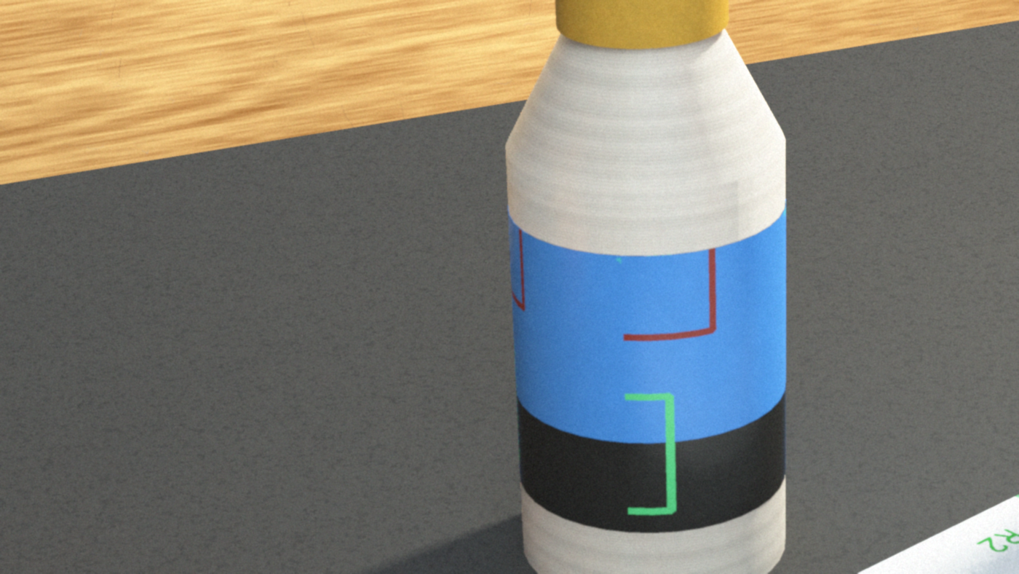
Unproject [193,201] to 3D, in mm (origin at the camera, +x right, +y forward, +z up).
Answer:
(-81, 668, 22)

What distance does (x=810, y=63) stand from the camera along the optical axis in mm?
749

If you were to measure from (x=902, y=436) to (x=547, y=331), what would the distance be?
10.4 centimetres

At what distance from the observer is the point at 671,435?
45.9cm

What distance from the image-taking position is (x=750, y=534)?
1.556 ft

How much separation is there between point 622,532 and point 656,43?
89 mm

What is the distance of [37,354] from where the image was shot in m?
0.58

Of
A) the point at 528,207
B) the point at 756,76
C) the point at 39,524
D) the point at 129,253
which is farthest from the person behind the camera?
the point at 756,76

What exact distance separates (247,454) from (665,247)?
0.418 ft

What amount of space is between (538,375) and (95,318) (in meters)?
0.17

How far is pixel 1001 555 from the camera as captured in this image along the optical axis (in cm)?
45.4

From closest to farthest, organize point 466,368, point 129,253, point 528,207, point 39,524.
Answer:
point 528,207 < point 39,524 < point 466,368 < point 129,253

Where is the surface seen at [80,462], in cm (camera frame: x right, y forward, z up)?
(-8.8, 53.5, -3.6)

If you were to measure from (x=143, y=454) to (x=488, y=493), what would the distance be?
0.07 meters

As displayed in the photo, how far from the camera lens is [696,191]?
44.2cm

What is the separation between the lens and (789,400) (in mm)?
548

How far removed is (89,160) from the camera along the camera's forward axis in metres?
1.03

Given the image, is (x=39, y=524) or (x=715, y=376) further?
(x=39, y=524)

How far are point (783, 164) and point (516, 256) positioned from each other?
0.163ft

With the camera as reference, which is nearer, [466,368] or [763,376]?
[763,376]

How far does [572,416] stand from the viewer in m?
0.46

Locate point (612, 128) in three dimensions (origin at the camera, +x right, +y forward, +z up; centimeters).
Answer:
(1.7, 44.3, 2.7)

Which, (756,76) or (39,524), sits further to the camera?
(756,76)
